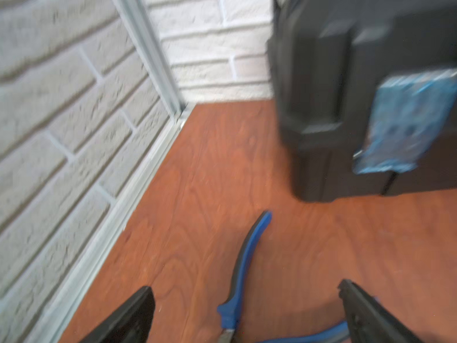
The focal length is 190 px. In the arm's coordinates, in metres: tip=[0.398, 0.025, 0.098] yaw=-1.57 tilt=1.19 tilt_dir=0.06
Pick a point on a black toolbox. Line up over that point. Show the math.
Black toolbox: at (338, 44)
Going straight down, the gripper lands at: (269, 316)
Offset right in the image ≈ 0.059 m
Offset up in the image ≈ 0.098 m
Image right, in the arm's axes = (cos(yaw), sin(yaw)) = (cos(-1.57), sin(-1.57)) = (0.001, -1.000)
Image up, in the arm's axes = (-sin(yaw), cos(yaw)) = (1.000, 0.001)
Move = offset right · image right + offset up · image up = 0.059 · (0.001, -1.000) + 0.098 · (1.000, 0.001) = (0.098, -0.059) m
New position = tip + move = (0.398, 0.025) + (0.098, -0.059) = (0.496, -0.034) m
Distance to move = √(0.098² + (-0.059)²) = 0.114 m
Lined up before moving (within 0.02 m)? 0.114 ≥ 0.02, so no
